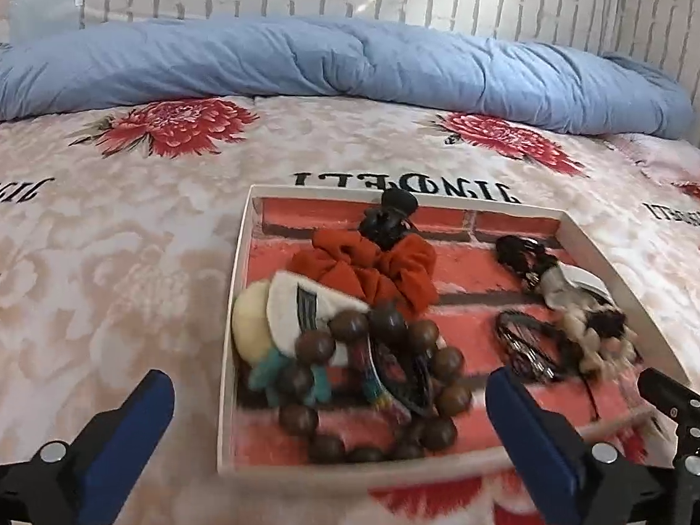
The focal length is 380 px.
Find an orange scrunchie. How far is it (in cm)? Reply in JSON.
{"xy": [346, 261], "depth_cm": 25.2}
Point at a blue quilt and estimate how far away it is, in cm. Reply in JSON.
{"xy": [562, 89], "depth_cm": 68.8}
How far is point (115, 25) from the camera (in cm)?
66.2
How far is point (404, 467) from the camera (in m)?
0.145
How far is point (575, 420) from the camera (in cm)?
19.9
